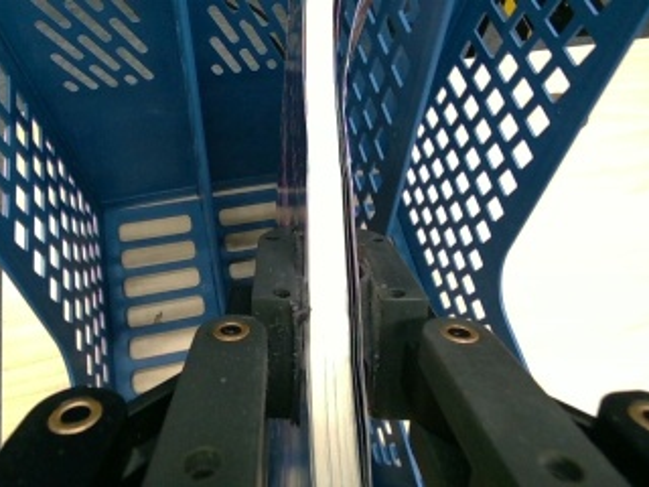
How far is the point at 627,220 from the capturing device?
1.454 feet

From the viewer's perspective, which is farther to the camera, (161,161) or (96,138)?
(161,161)

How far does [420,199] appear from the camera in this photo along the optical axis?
360 millimetres

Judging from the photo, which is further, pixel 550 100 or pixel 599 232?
pixel 599 232

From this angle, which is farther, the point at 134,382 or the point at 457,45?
the point at 134,382

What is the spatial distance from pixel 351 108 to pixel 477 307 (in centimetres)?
17.0

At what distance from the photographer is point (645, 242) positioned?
437 millimetres

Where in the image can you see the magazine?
[321, 203]

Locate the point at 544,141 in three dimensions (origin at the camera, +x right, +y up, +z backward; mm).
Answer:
(108, 51, -227)

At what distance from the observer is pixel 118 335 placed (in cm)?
31.1

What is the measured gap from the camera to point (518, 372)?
6.6 cm

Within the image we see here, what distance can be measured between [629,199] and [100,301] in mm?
485

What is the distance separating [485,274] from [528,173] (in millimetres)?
74

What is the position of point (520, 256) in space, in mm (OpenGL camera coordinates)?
(172, -11, -406)

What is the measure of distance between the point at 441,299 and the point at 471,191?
3.67 inches

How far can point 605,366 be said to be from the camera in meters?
0.379

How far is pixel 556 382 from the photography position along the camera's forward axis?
364 millimetres

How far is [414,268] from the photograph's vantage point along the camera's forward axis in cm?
37.4
